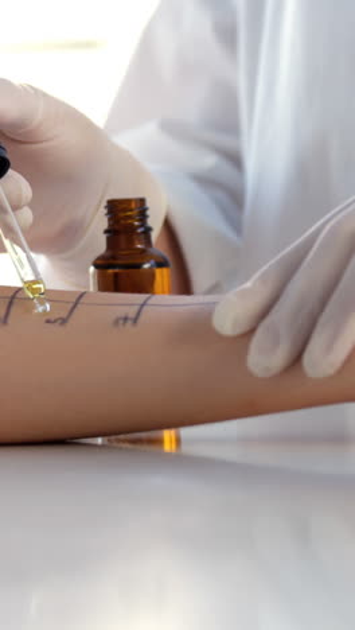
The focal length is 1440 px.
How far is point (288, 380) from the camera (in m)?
0.41
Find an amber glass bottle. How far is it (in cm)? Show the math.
Position in the image: (133, 276)
Edge pixels: (123, 201), (152, 443)
Size in pixels = √((152 - 123)² + (443 - 201)²) = 244 px
Physical size ≈ 7.9 cm
Depth = focal length × physical size / size in pixels = 1440 × 7.9 / 244 = 46.6 cm
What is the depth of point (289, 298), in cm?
40.0
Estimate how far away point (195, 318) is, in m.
0.42
